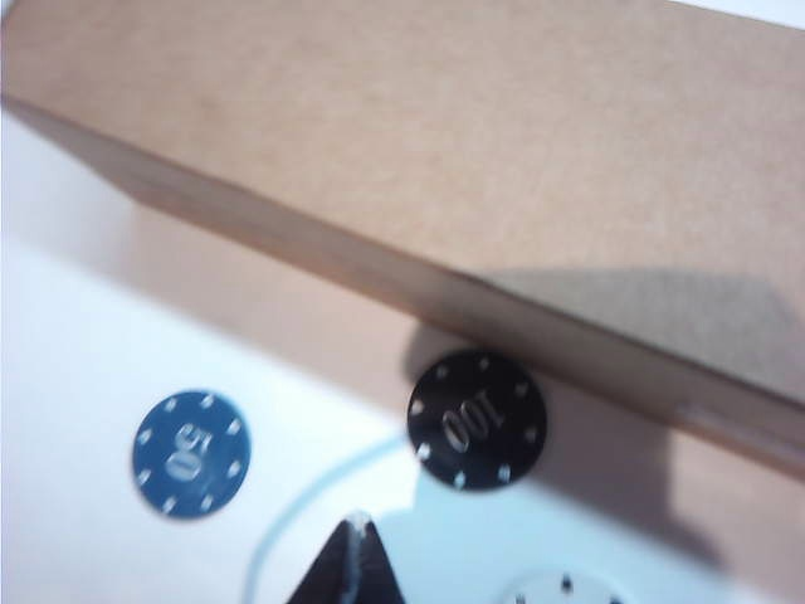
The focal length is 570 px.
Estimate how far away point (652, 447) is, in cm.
15.0
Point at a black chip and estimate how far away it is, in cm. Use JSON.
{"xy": [476, 408], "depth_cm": 16.1}
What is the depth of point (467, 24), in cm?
11.5
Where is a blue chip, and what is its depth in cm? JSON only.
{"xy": [191, 453], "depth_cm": 17.5}
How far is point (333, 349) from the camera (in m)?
0.175
